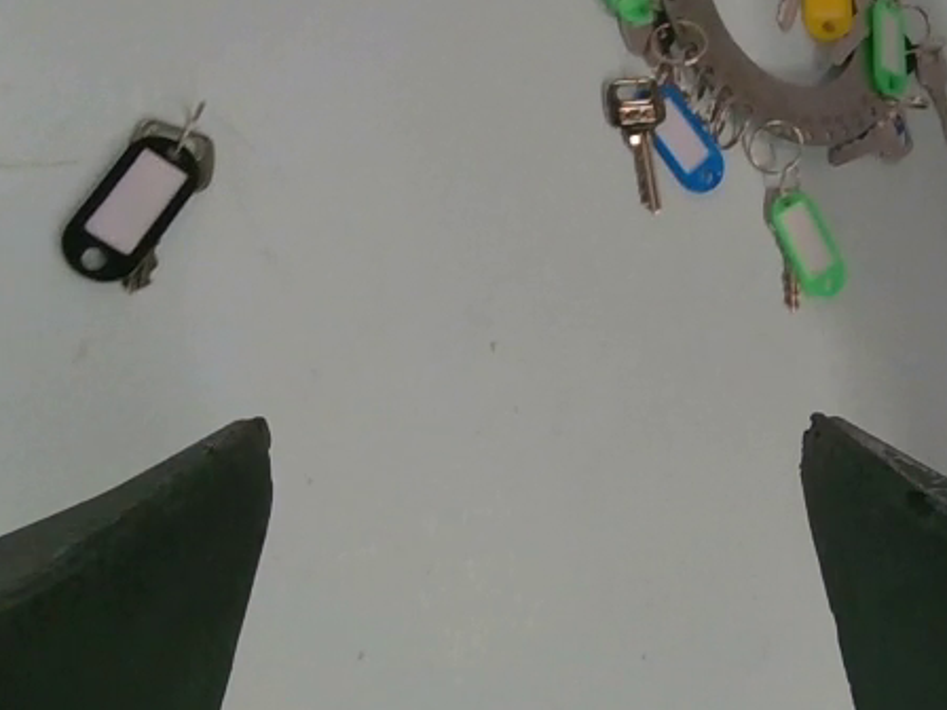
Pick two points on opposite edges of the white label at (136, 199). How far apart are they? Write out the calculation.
Physical span ≈ 3.0 cm
Edges: (104, 244), (166, 161)
Span in the image = √((166 - 104)² + (244 - 161)²) = 104 px
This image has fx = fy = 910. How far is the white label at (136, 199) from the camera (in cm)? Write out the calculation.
Distance = focal length × physical span / span in the image = 910 × 3.0 / 104 = 26.2 cm
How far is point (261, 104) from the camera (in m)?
0.29
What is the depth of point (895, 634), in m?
0.11
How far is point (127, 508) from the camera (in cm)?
10.5
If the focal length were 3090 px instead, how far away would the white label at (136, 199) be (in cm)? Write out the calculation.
Distance = focal length × physical span / span in the image = 3090 × 3.0 / 104 = 89.1 cm
